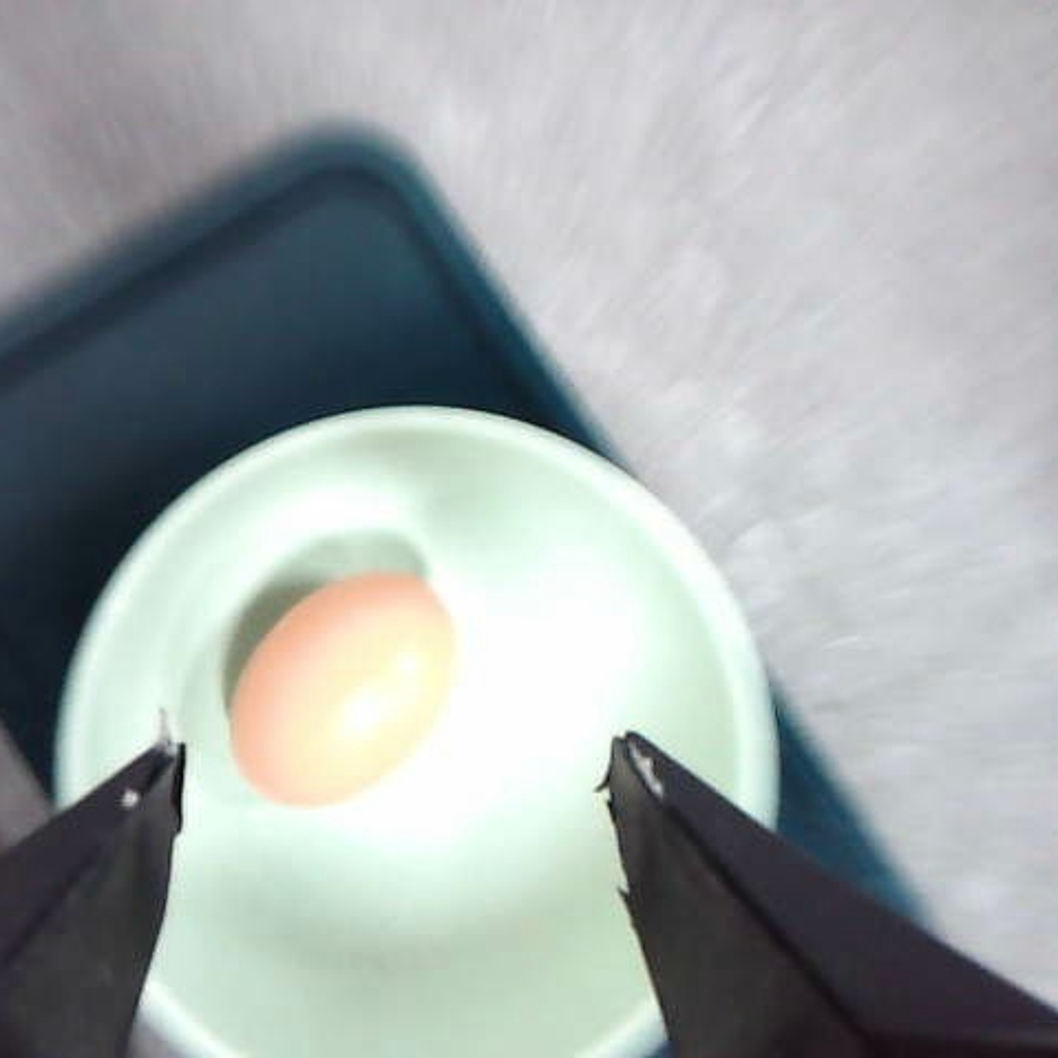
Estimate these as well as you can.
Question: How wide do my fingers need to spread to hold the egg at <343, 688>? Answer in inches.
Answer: ~2.4 in

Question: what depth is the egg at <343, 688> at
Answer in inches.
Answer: ~9.0 in

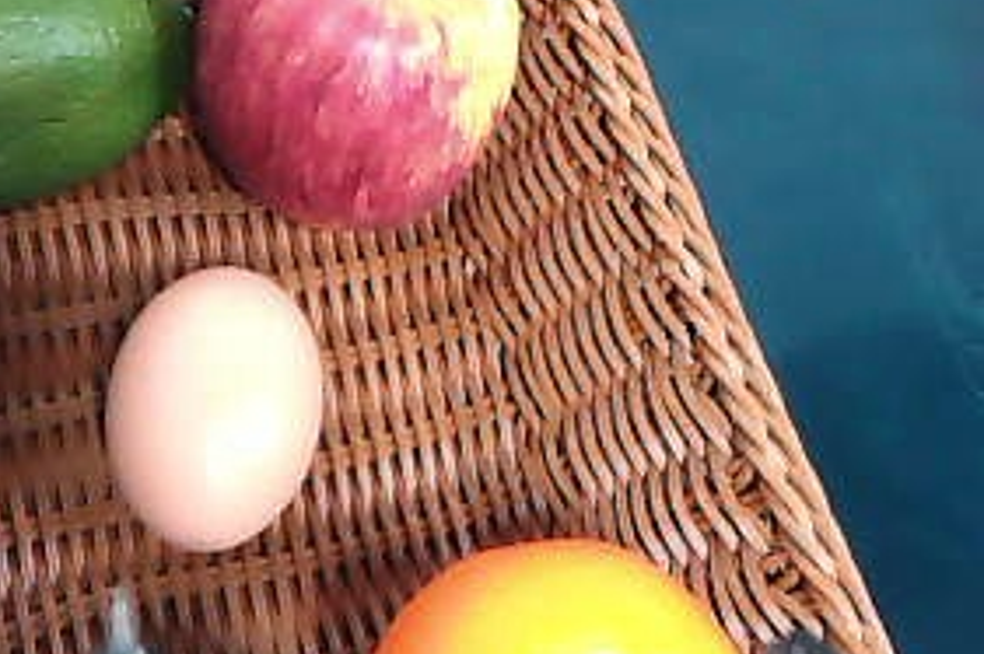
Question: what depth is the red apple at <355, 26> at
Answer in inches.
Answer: ~12.7 in

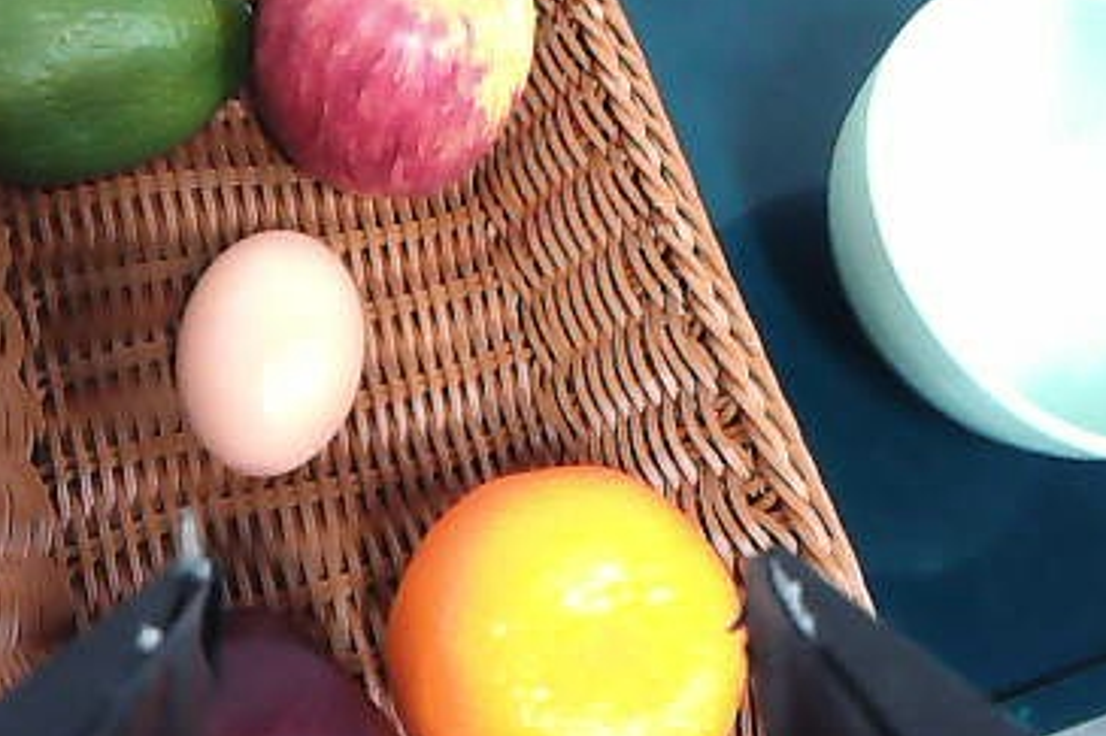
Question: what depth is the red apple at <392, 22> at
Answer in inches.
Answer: ~12.7 in

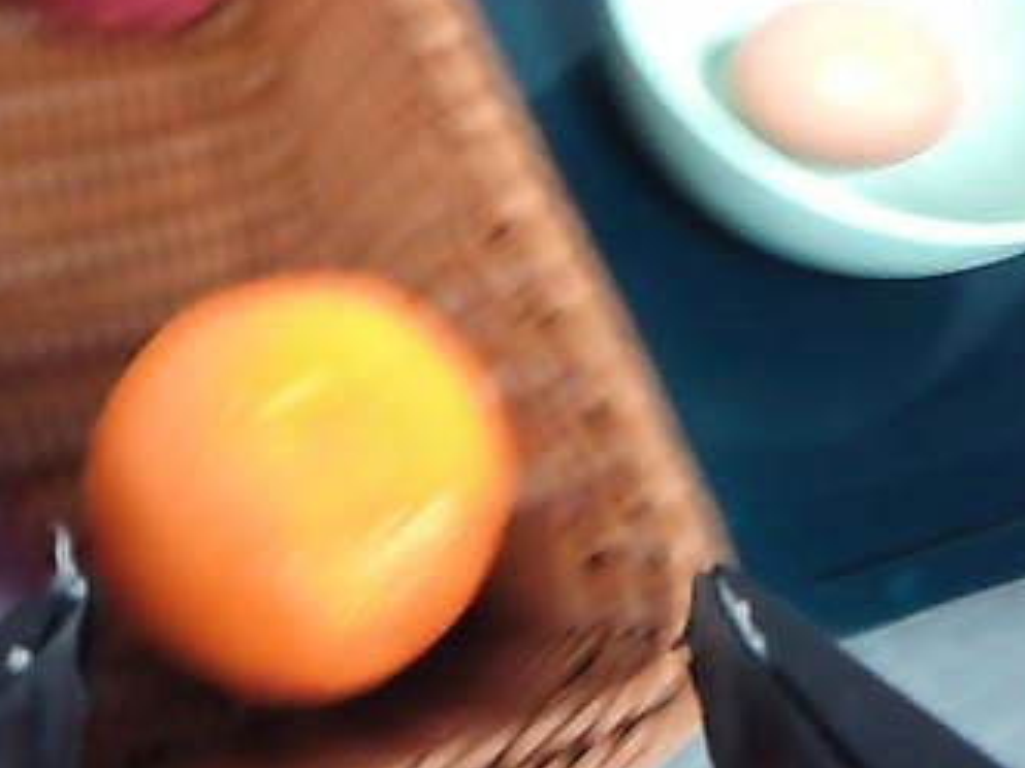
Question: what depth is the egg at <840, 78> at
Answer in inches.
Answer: ~14.4 in

